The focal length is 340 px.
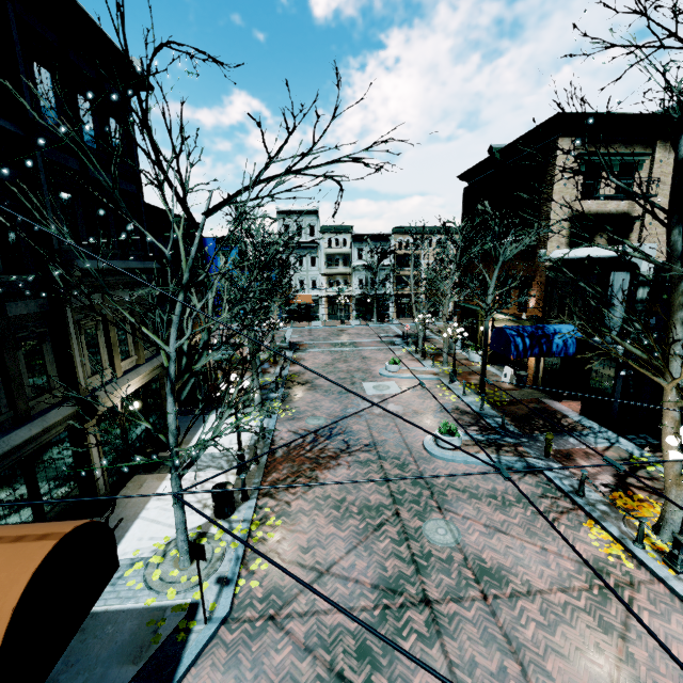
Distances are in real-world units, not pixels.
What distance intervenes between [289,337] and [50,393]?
28696 millimetres

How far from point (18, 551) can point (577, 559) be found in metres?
11.1

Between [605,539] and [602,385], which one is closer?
[605,539]

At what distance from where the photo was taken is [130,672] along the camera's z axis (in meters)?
6.23

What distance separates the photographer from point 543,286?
722 inches

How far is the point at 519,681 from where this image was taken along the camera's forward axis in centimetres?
611

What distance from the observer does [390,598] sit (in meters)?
7.68

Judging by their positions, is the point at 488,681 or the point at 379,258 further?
the point at 379,258

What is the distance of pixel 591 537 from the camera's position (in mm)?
9242

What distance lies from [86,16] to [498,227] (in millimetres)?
16821

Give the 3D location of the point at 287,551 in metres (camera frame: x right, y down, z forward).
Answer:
(-1.42, 5.53, 9.01)

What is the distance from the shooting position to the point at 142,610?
736 cm

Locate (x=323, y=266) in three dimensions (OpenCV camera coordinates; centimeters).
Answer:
(-230, -982, 4456)

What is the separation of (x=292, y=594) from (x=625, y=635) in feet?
22.5

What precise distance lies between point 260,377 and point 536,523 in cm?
1701

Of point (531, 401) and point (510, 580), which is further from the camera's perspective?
point (531, 401)

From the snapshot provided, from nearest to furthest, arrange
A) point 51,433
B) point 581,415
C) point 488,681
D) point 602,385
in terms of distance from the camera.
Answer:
point 488,681 → point 51,433 → point 602,385 → point 581,415

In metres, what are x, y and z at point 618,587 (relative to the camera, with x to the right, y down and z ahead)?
(6.34, 5.64, 7.82)

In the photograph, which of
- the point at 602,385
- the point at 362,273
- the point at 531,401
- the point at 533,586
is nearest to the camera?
the point at 533,586

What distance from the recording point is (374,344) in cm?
3234

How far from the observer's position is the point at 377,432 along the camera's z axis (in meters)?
15.3

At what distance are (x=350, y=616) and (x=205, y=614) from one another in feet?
22.0

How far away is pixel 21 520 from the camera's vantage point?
26.2 ft
